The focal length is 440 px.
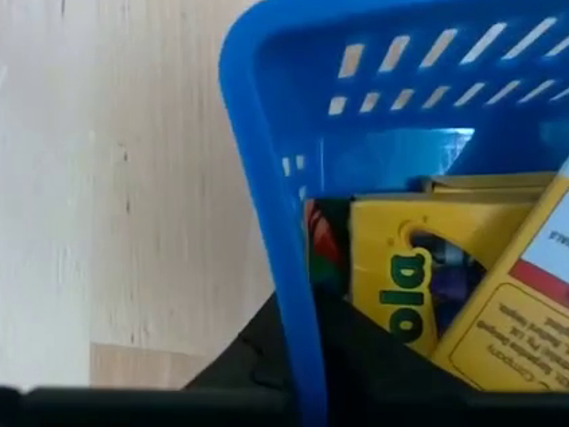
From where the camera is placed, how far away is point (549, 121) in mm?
116

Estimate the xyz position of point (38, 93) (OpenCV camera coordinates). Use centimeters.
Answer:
(-6.5, -3.2, 11.2)

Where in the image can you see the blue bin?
(293, 224)

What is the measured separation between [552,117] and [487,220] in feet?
0.123

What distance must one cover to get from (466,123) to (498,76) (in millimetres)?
19

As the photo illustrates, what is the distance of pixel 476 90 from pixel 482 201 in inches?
1.00

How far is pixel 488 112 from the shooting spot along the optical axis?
11.4 cm

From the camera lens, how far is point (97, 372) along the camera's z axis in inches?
4.83

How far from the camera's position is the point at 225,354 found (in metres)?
0.068

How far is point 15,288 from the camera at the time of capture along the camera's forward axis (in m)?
0.120

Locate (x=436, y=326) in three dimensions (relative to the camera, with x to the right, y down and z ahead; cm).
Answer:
(3.6, 2.7, 10.4)

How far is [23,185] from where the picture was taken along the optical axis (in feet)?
0.380

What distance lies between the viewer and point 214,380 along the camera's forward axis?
2.35 inches

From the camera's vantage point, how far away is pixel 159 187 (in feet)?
0.374

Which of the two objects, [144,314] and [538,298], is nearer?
[538,298]

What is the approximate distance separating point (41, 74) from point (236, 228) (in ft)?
0.213

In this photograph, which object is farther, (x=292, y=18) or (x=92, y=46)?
(x=92, y=46)

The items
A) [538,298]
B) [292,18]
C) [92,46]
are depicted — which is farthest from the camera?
[92,46]
